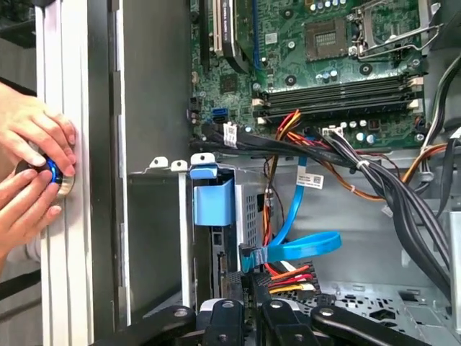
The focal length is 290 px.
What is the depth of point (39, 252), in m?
0.710
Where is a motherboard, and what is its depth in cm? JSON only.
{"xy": [341, 61], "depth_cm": 29.3}
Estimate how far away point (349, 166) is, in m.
0.238
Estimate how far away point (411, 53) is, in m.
0.270
